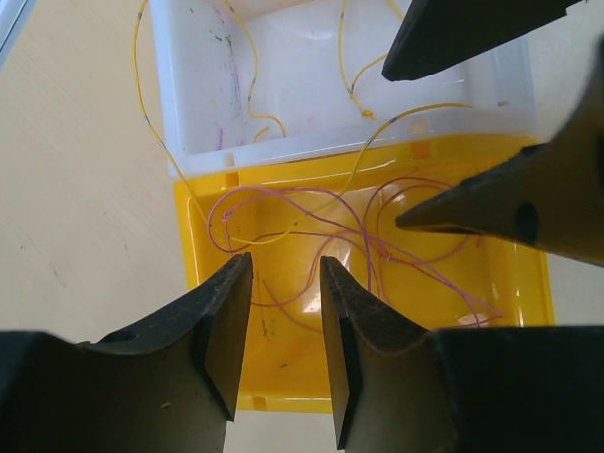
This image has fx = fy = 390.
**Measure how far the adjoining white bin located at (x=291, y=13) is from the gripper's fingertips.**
18.1 centimetres

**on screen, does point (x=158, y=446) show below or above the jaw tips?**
below

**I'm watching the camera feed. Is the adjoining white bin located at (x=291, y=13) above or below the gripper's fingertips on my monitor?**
above

